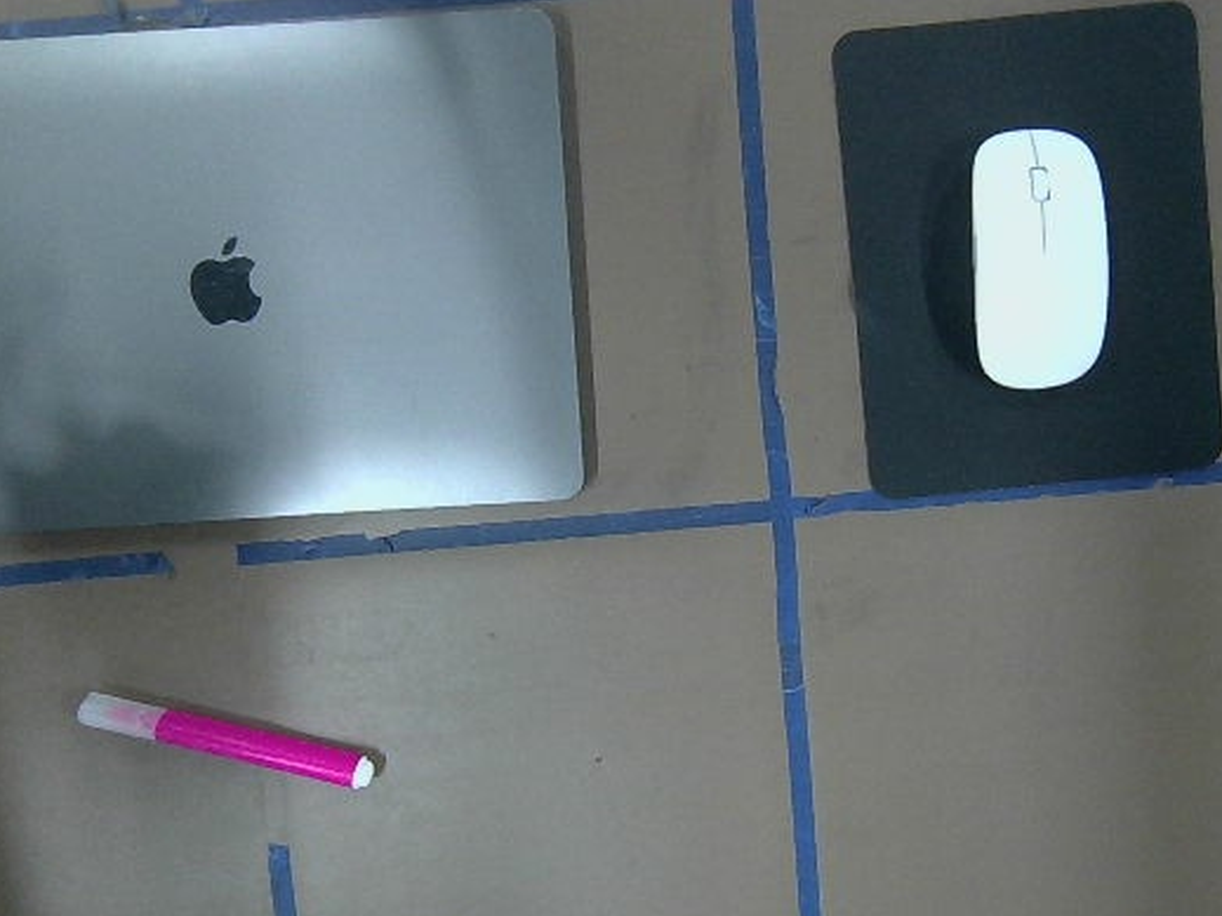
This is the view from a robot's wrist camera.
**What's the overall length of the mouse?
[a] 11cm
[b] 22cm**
[a] 11cm

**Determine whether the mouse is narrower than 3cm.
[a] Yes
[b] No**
[b] No

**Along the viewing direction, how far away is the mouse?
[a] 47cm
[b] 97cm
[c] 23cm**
[a] 47cm

